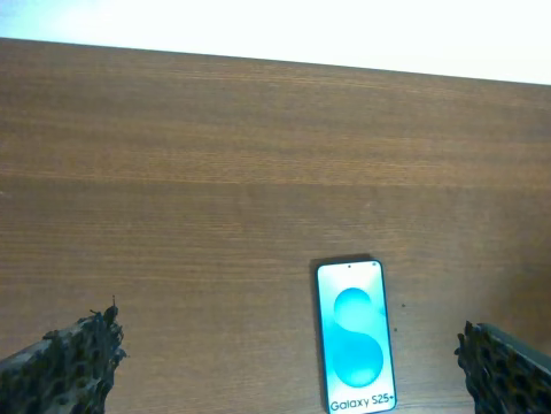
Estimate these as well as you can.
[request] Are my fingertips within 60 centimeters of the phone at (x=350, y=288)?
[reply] yes
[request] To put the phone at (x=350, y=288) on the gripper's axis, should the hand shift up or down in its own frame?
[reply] down
